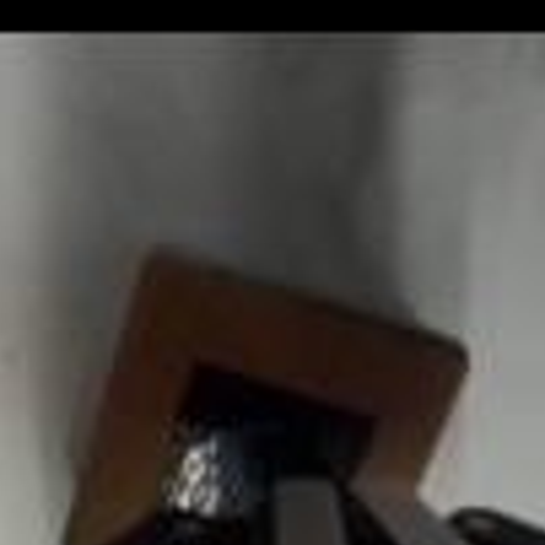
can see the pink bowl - no
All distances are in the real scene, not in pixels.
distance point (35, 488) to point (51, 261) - 8 cm
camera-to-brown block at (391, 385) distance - 18 cm
